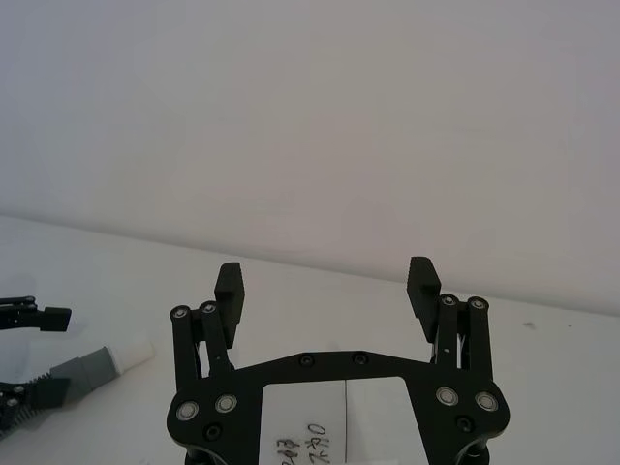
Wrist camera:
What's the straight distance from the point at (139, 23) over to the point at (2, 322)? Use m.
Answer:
0.264 m
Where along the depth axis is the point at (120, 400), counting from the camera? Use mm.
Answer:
257 mm
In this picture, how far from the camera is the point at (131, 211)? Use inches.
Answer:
17.3 in
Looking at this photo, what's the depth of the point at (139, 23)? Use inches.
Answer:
13.2 in
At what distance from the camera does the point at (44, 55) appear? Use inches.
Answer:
14.5 in
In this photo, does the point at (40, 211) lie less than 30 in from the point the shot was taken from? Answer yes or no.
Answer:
Yes
